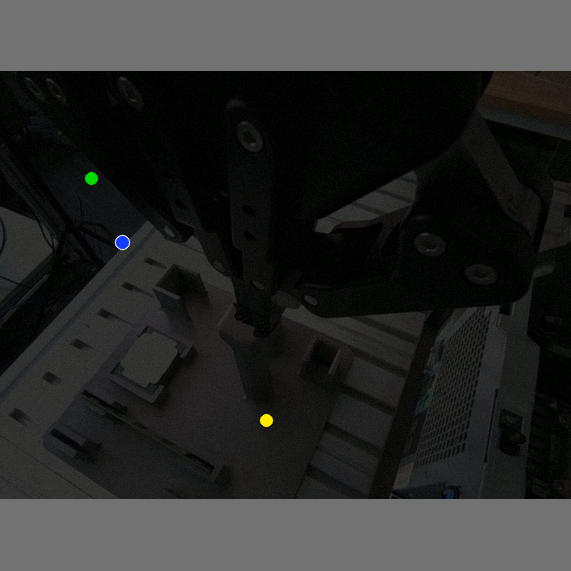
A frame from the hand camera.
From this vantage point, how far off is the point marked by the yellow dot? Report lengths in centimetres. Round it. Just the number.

32

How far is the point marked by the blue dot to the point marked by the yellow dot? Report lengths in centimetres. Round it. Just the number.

139

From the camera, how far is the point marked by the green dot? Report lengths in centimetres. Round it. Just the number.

169

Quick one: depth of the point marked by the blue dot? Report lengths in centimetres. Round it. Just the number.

150

